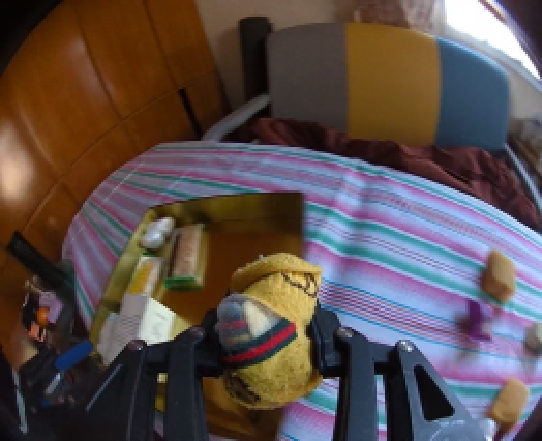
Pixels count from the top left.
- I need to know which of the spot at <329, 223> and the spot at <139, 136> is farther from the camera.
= spot at <139, 136>
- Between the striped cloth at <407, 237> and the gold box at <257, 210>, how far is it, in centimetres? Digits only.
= 21.4
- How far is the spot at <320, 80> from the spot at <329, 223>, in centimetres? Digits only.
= 73.8
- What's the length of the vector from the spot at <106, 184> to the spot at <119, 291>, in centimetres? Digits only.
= 61.7
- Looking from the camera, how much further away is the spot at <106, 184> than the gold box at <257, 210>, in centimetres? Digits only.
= 31.7
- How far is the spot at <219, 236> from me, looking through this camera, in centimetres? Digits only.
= 30.8
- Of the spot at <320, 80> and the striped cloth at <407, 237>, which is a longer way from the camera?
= spot at <320, 80>
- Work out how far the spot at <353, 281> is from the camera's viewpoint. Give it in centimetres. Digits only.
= 22.3
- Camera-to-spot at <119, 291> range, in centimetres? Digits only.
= 25.0
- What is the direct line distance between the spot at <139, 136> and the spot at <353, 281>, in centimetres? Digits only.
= 105.5
